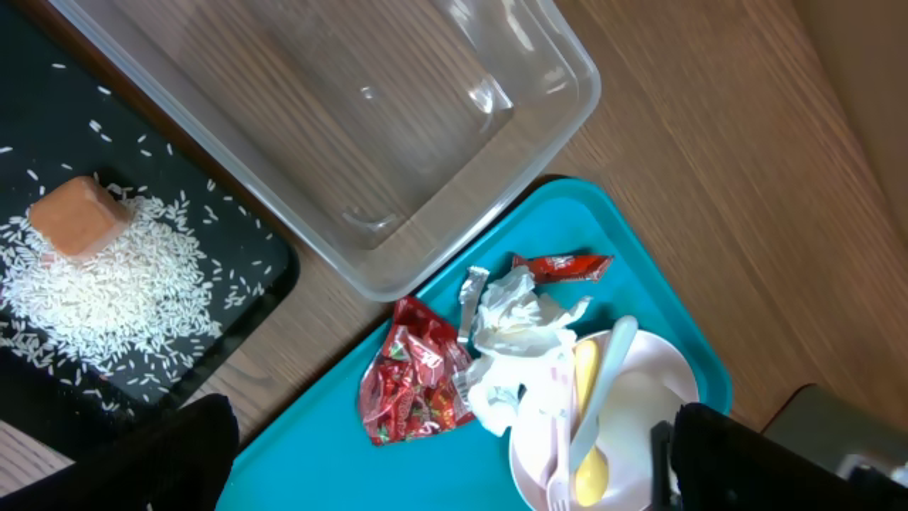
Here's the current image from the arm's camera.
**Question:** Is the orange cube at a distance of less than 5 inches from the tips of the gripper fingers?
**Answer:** no

